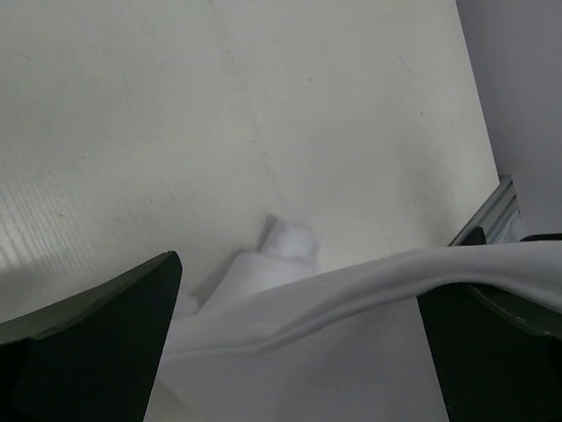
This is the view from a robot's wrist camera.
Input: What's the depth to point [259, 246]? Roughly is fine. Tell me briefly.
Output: The estimated depth of point [259, 246] from the camera is 32 cm.
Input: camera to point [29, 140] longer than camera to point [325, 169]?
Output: No
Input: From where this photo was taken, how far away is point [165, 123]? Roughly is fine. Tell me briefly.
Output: From the lens, point [165, 123] is about 27 cm away.
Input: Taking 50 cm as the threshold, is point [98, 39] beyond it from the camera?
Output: No
